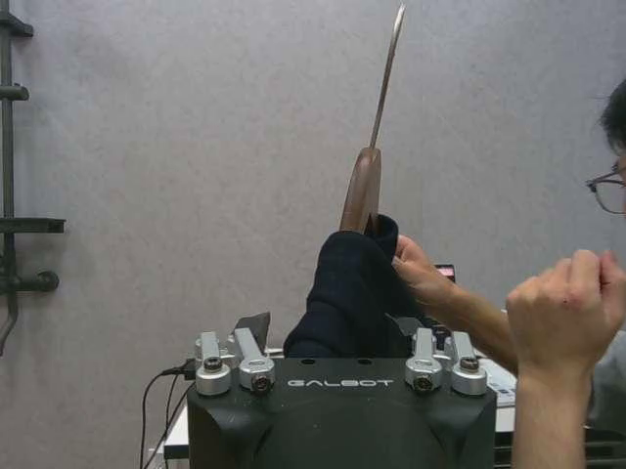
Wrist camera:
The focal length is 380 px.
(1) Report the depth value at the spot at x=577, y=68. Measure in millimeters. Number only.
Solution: 1189
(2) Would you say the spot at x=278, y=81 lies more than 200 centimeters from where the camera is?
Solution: No
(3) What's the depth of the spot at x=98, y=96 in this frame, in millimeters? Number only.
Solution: 1105
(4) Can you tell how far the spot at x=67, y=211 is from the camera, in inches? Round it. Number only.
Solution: 44
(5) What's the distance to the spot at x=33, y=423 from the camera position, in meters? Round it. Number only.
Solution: 1.12
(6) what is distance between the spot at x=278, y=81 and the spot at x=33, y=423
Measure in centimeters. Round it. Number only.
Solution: 124
